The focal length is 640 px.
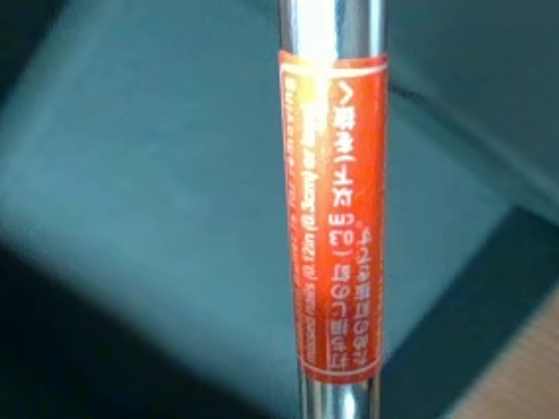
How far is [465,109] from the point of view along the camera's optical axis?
0.193m

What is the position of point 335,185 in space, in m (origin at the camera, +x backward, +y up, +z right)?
(-0.066, 0.002, 0.006)

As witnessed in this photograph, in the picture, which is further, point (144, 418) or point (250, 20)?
point (144, 418)

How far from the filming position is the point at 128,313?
0.925 ft

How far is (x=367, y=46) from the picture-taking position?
62 mm

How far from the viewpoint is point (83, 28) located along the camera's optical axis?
0.261m

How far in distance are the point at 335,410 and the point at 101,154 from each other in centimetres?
21.4

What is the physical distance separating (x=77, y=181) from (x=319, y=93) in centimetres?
22.7

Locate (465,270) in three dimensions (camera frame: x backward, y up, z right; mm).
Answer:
(-270, -26, 81)

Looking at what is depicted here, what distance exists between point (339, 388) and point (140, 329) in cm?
22.1

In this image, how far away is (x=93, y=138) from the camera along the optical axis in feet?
0.882

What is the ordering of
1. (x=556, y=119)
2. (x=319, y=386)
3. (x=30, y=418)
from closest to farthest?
1. (x=319, y=386)
2. (x=556, y=119)
3. (x=30, y=418)

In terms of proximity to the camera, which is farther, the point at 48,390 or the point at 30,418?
the point at 48,390

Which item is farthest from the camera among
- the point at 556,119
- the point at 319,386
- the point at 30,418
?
the point at 30,418

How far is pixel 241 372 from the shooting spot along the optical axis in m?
0.286

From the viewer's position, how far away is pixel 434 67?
0.191 metres

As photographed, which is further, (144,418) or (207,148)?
(144,418)

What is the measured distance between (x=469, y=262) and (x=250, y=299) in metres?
0.097

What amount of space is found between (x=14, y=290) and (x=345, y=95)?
0.253 meters

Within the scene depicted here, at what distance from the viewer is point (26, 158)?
0.888 ft

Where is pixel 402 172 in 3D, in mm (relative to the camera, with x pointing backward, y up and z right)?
(-267, 15, 52)

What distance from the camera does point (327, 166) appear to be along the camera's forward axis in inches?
2.56

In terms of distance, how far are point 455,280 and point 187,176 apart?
0.404ft
